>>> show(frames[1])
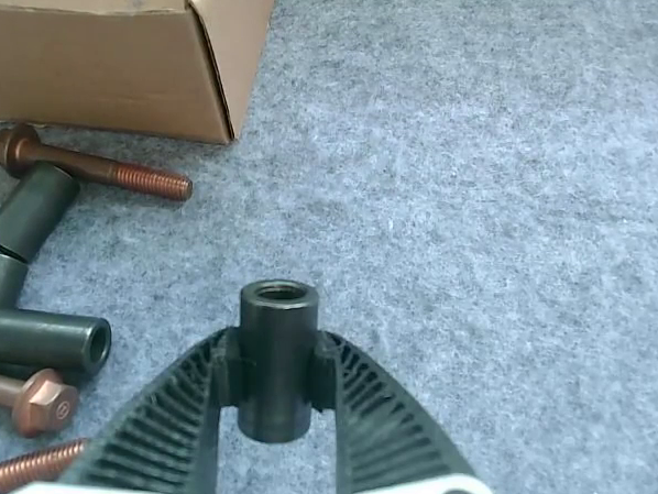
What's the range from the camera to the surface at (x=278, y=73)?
about 8.1 in
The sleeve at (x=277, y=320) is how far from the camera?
about 4.3 in
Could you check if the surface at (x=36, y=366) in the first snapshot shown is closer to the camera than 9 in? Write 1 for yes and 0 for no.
1
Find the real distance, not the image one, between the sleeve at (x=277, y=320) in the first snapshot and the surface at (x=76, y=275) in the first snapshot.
about 3.8 in
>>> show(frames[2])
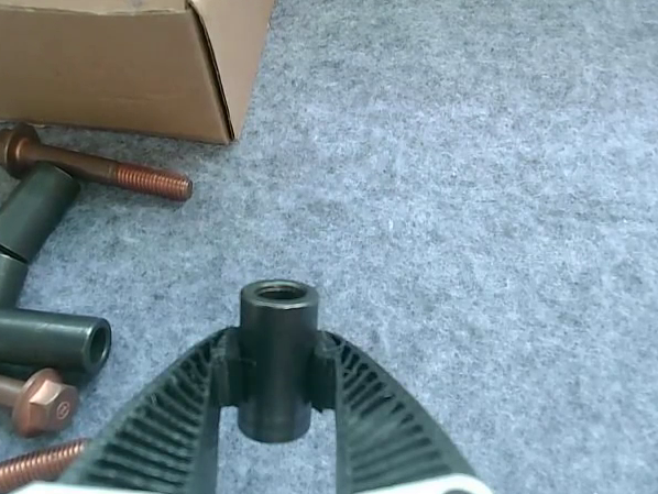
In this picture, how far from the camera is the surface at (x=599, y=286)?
about 6.7 in
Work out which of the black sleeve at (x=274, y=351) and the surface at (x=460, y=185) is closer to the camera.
the black sleeve at (x=274, y=351)
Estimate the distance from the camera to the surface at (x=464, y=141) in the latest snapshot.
about 7.6 in
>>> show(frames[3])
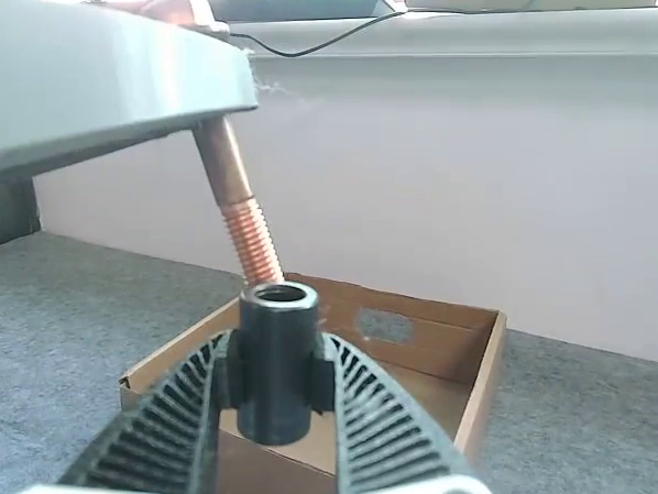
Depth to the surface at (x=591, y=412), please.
about 14.0 in
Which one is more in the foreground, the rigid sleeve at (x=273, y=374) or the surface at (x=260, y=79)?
the rigid sleeve at (x=273, y=374)
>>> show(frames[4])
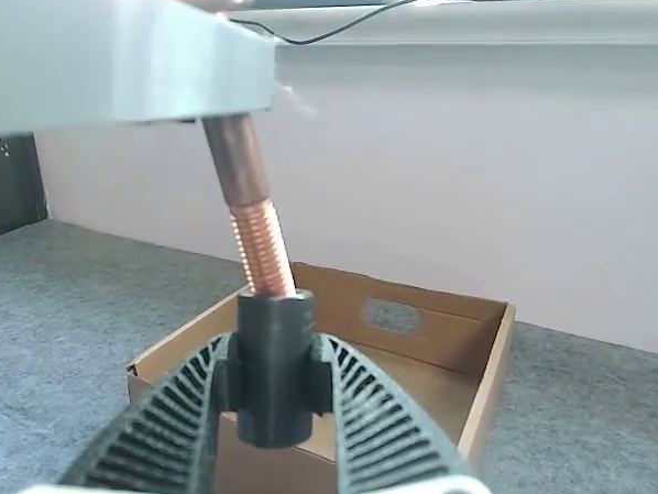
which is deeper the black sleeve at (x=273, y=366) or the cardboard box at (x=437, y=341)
the cardboard box
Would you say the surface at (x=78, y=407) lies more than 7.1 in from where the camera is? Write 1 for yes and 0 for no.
1
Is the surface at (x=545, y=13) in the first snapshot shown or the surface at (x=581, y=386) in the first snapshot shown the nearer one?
the surface at (x=581, y=386) in the first snapshot shown
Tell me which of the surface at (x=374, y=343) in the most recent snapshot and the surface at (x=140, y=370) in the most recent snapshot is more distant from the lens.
the surface at (x=374, y=343) in the most recent snapshot
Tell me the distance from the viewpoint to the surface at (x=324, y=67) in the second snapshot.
about 8.1 in
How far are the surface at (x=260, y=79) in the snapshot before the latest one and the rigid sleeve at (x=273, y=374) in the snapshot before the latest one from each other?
about 16.8 in
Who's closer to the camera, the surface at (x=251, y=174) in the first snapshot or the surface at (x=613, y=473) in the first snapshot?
the surface at (x=613, y=473) in the first snapshot
